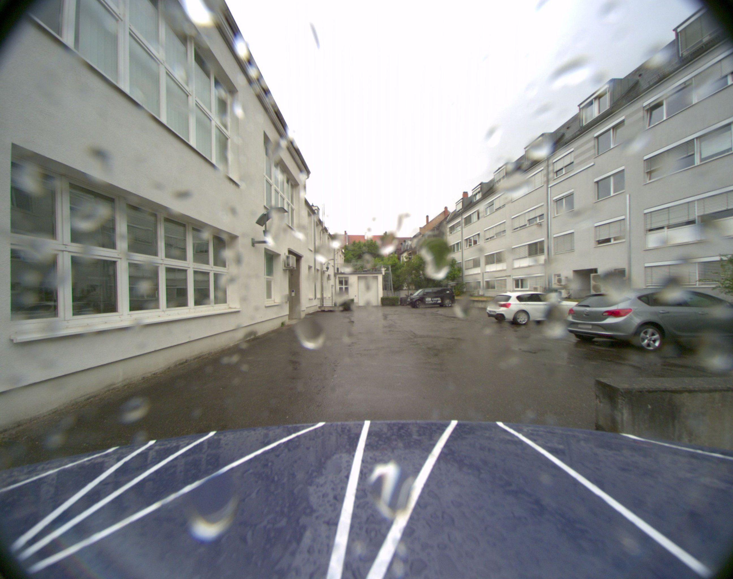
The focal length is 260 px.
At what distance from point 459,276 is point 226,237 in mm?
35973

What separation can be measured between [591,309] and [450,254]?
3663cm

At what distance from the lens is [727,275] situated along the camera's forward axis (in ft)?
34.3

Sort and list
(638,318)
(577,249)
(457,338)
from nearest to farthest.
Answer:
(638,318) → (457,338) → (577,249)

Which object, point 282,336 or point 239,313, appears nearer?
point 239,313

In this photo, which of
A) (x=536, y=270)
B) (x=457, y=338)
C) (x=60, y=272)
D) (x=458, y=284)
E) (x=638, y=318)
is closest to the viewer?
(x=60, y=272)

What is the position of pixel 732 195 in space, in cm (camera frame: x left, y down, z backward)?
(-1623, -430, -1146)

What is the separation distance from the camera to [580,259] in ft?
61.7

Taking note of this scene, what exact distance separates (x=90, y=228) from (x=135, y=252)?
3724mm

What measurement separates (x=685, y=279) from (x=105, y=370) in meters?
22.2

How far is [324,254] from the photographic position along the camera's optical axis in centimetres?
2494

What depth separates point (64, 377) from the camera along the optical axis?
325 cm

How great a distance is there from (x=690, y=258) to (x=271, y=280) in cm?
2026

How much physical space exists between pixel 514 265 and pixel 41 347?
30127 mm

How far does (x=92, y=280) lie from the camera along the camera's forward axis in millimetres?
7928

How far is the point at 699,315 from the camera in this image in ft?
20.0

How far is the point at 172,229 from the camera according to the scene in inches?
229

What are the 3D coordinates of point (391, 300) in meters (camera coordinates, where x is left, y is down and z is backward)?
(-2.66, 0.89, -28.94)

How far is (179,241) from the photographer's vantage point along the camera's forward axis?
21.3 ft

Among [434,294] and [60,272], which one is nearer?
[60,272]

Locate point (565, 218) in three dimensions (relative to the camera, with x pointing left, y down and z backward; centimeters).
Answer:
(-1535, -571, -1997)

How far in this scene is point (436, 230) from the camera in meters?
48.0

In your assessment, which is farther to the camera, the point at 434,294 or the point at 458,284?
the point at 458,284
